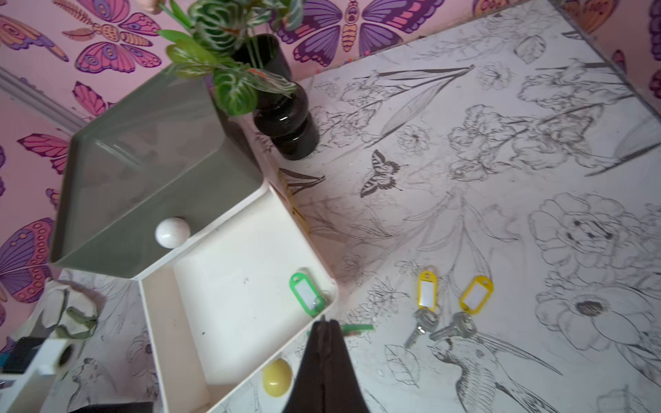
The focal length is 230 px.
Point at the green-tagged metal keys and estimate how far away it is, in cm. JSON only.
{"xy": [307, 293], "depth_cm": 26.1}
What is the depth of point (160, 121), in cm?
27.1
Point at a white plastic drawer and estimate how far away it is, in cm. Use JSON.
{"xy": [232, 286], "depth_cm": 29.8}
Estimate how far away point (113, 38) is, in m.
0.504
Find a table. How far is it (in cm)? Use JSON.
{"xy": [500, 161], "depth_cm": 34.5}
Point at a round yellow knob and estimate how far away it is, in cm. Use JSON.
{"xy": [277, 377], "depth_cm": 21.8}
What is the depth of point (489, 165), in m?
0.348
